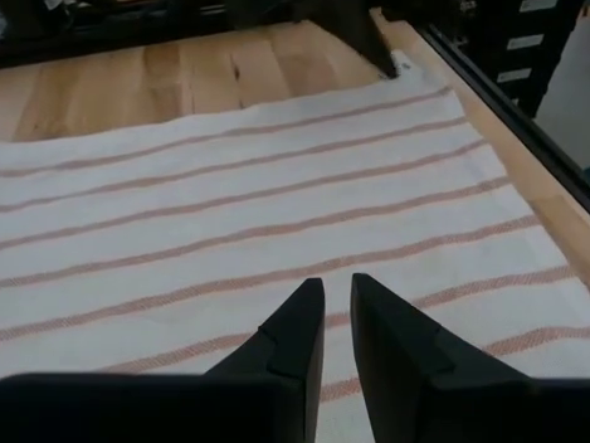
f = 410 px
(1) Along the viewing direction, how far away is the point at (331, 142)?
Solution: Roughly 11.4 in
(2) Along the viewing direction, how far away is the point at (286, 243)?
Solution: Roughly 9.2 in
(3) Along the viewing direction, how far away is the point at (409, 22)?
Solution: Roughly 16.1 in
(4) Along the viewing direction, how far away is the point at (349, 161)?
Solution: Roughly 10.8 in
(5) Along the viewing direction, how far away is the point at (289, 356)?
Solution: Roughly 2.5 in
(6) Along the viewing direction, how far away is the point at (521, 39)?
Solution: Roughly 18.9 in
